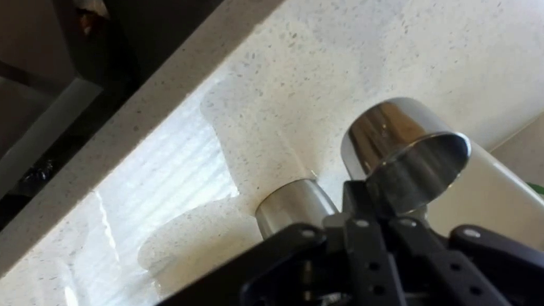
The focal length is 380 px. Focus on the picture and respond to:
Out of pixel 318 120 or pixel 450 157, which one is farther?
pixel 318 120

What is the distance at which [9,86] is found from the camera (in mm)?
245

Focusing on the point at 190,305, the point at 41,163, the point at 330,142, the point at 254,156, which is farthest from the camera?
the point at 330,142

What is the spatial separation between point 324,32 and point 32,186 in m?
0.216

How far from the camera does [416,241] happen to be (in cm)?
11.3

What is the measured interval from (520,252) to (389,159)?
0.060 metres

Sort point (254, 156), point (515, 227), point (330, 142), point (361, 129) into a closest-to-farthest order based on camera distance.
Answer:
point (361, 129)
point (254, 156)
point (330, 142)
point (515, 227)

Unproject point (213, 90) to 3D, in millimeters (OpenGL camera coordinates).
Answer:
(-34, 37, -230)

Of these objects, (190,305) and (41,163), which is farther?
(41,163)

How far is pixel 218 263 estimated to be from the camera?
1.513ft

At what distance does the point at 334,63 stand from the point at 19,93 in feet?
0.655

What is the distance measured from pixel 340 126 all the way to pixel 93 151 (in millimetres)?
196

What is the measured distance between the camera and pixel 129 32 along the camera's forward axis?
0.994 ft

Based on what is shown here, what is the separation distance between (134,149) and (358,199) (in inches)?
5.89

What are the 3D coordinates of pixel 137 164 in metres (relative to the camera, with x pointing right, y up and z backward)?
(-0.085, -0.007, -0.249)

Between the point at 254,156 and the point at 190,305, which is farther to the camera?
the point at 254,156

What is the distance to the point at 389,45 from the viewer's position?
10.82 inches

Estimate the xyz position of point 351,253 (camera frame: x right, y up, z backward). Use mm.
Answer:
(21, -27, -102)

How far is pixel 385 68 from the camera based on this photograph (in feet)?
0.973

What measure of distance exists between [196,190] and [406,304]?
24.4 cm

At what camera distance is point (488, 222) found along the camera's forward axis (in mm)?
435

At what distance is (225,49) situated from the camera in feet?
0.716

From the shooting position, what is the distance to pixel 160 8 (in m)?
0.280
